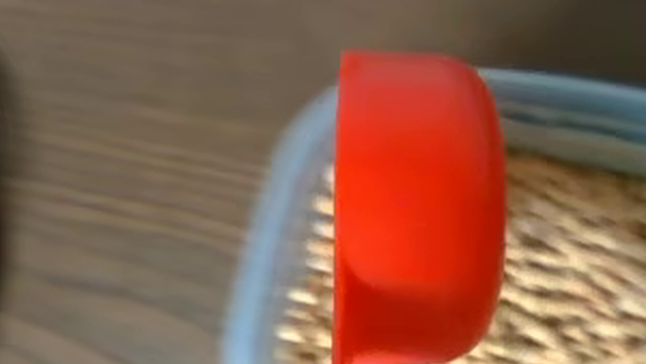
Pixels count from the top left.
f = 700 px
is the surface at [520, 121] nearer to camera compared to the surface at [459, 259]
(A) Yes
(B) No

(B) No

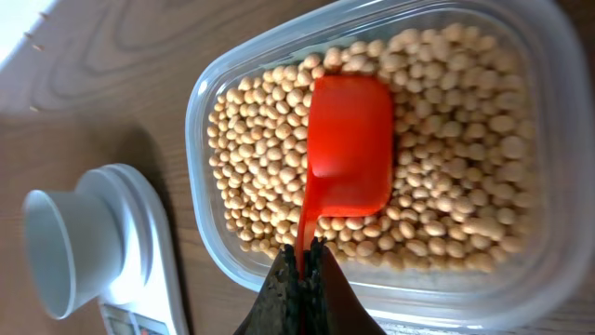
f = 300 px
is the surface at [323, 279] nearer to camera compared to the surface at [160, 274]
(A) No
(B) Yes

(B) Yes

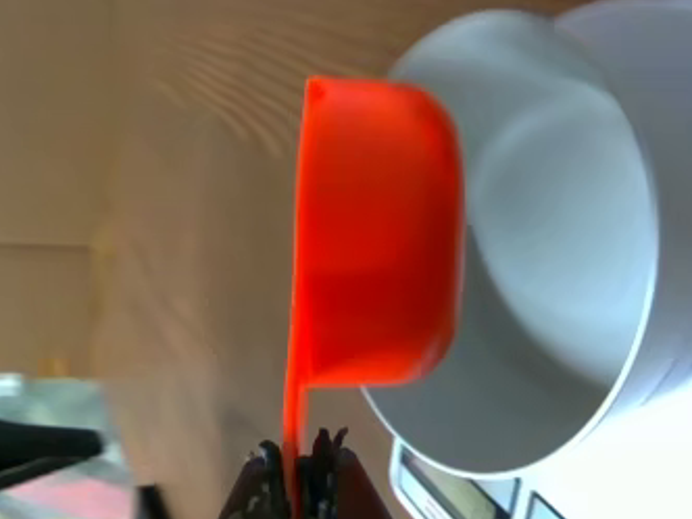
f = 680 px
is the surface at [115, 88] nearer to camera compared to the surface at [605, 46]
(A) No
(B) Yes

(A) No

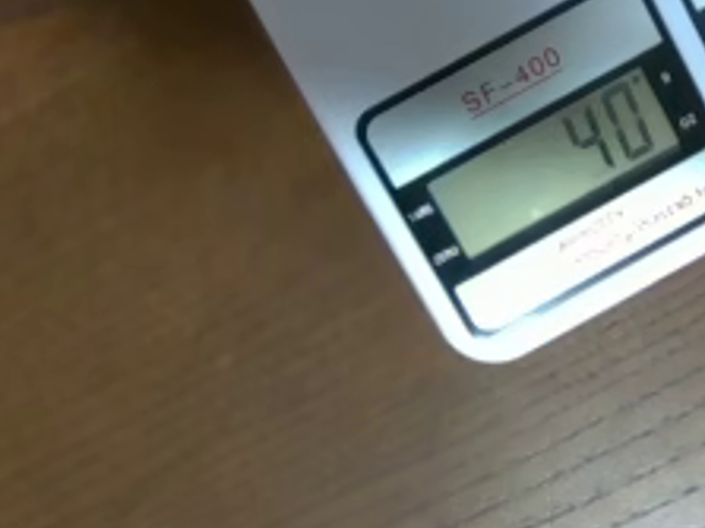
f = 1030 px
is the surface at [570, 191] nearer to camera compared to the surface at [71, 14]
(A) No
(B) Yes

(B) Yes

